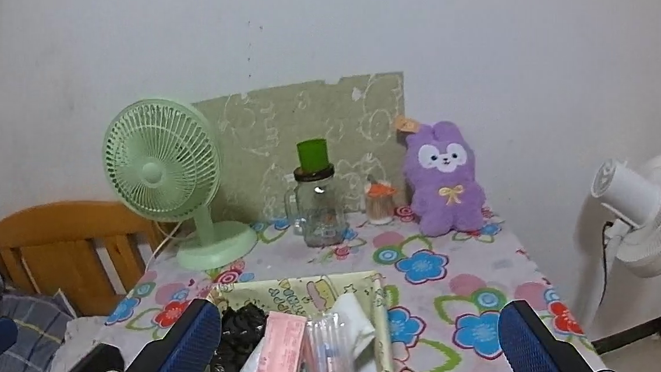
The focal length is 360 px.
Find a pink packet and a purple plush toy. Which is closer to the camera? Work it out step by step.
Pink packet: pixel (280, 347), depth ≈ 31.0 cm
Purple plush toy: pixel (443, 181), depth ≈ 62.3 cm
Comparison: 31.0 < 62.3
Answer: pink packet
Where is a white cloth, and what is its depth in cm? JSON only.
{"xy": [356, 323], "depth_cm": 33.3}
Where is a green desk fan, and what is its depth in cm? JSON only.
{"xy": [169, 178], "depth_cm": 50.4}
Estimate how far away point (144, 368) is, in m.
0.071
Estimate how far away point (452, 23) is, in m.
0.627
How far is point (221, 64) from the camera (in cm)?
65.1
